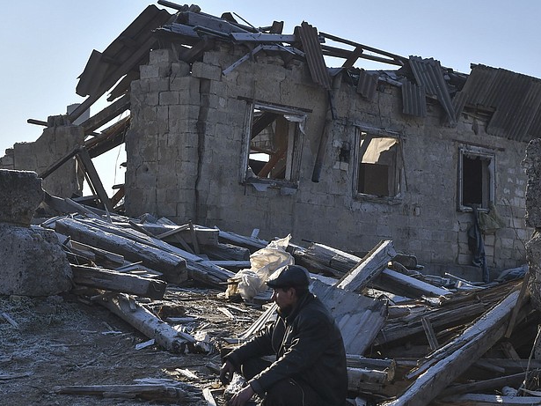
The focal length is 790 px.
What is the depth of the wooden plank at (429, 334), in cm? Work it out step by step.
Endpoints: (423, 316), (435, 350)
Real size ≈ 30.4 cm
Size in pixels = √((435 - 423)² + (350 - 316)²) = 36 px
Distance from the camera = focal length · real size / size in pixels = 790 · 30.4 / 36 = 667.1 cm
